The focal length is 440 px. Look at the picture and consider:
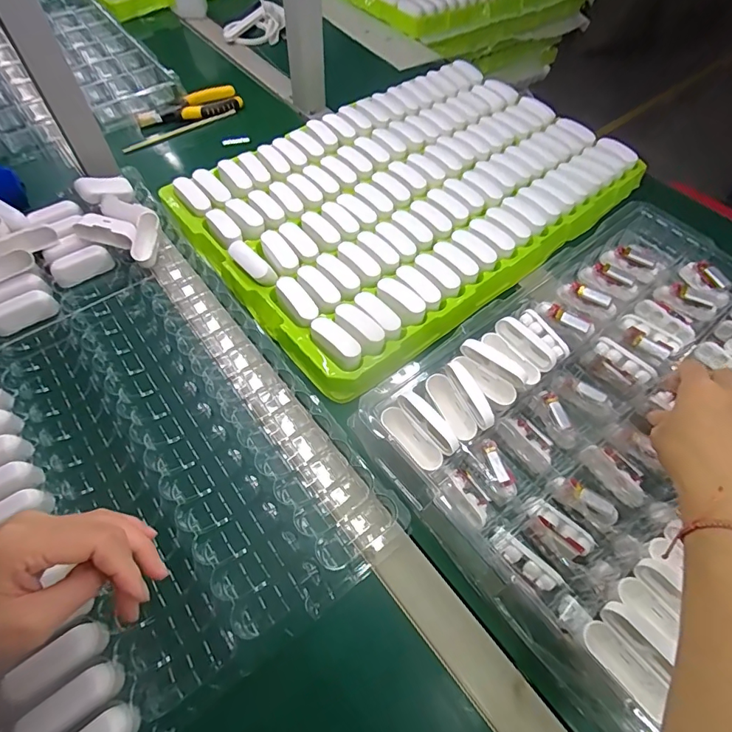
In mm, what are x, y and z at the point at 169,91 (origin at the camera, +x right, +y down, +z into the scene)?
(-309, -431, 688)

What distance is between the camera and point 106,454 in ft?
1.325

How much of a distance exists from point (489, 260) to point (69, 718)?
543mm

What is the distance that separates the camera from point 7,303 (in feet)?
1.516

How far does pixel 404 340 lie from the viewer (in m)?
0.468

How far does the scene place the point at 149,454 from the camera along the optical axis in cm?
40.4

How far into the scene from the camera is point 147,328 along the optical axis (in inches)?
18.69

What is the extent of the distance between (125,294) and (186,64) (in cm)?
78.2

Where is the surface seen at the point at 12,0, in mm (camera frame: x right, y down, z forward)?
(-593, -615, 736)

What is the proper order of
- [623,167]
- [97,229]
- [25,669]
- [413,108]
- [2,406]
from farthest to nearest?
1. [413,108]
2. [623,167]
3. [97,229]
4. [2,406]
5. [25,669]

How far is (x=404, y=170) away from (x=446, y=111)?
0.170 meters

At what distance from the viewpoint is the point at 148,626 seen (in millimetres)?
335

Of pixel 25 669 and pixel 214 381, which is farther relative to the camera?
pixel 214 381

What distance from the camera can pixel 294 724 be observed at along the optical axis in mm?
398

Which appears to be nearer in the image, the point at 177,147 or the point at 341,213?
the point at 341,213

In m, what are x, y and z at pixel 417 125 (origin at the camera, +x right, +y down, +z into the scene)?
(0.077, -0.360, 0.657)

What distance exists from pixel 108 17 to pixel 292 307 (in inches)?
31.47

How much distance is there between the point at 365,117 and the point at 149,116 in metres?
0.347

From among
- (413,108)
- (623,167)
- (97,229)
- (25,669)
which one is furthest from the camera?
(413,108)

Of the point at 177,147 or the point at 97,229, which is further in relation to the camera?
the point at 177,147

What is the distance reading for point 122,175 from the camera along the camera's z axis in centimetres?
57.0

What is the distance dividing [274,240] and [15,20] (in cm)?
73.0

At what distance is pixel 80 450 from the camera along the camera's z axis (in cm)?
40.6
